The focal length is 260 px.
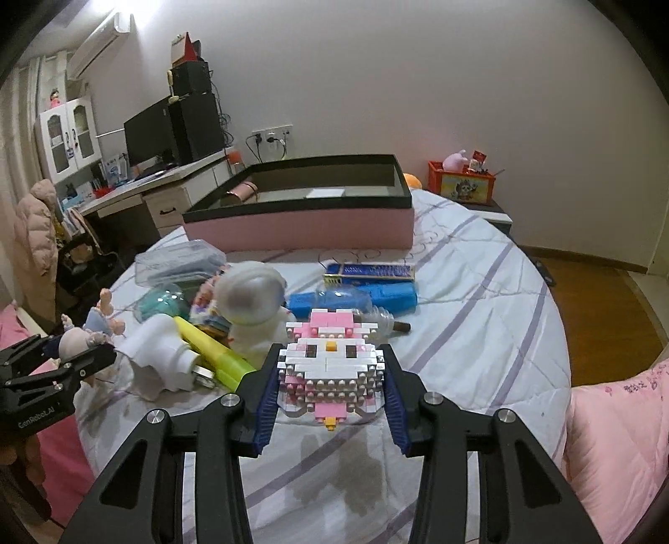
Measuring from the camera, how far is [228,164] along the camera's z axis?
126.0 centimetres

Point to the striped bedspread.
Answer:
[480, 293]

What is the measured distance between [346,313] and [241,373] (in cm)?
7.8

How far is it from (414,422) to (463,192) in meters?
1.290

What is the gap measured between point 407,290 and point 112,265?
1979 millimetres

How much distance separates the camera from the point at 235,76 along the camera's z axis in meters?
1.019

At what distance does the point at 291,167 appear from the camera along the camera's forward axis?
444 millimetres

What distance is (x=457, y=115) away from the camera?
1.003 meters

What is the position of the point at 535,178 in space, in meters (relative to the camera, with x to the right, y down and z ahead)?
(1.246, -0.655, 1.076)

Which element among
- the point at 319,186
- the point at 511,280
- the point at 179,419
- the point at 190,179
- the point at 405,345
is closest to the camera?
the point at 179,419

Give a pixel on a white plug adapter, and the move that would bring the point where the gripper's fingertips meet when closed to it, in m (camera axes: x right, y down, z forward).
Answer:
[163, 359], offset (-0.110, 0.011, 0.010)

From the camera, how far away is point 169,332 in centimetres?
15.6

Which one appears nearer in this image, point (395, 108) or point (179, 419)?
point (179, 419)

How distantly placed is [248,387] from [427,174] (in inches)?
57.38

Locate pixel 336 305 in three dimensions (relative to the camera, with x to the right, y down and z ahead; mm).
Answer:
(5, 13, 176)

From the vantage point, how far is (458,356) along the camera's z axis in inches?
6.11

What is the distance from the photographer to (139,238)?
1971mm

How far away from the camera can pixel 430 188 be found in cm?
123.2

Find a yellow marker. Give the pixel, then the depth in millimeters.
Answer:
(213, 356), 154 millimeters

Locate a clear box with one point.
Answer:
(180, 260)

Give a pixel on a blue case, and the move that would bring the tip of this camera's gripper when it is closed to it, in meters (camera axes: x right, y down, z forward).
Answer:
[396, 298], offset (0.050, -0.028, 0.064)

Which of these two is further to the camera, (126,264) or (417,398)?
(126,264)
